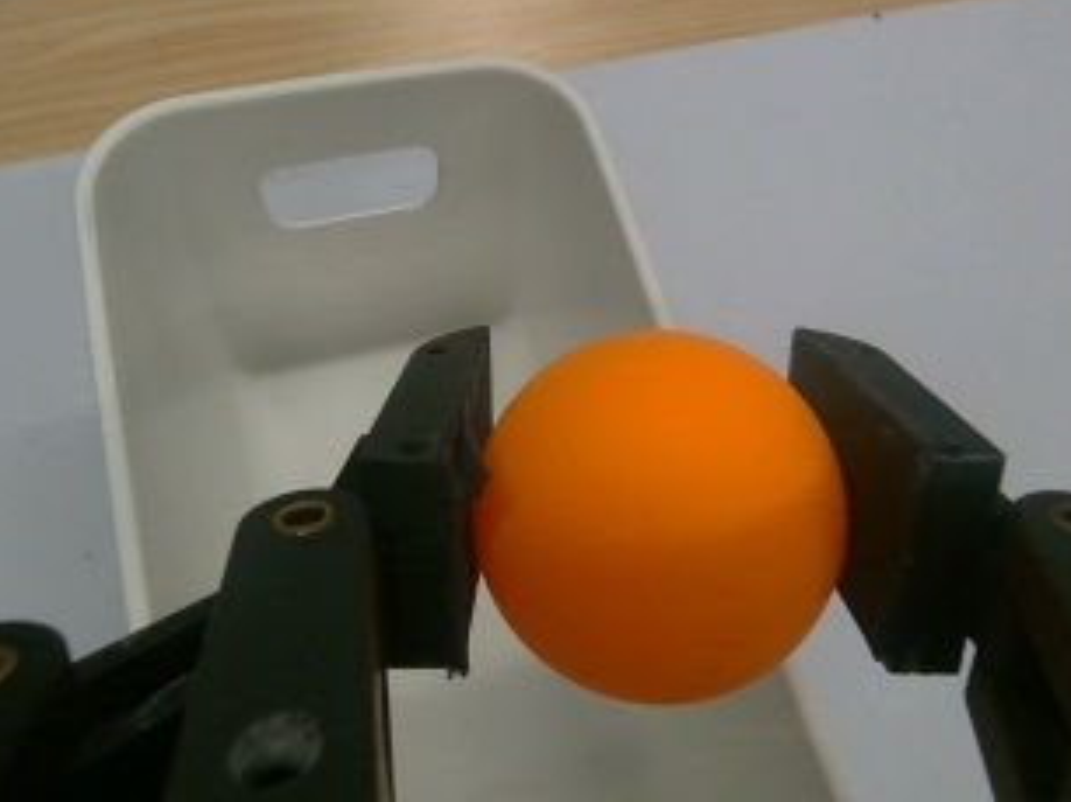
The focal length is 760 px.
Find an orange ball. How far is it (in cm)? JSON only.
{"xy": [663, 502], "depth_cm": 8.0}
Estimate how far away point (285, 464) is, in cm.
21.1
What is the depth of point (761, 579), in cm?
8.0
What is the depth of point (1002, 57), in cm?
32.4
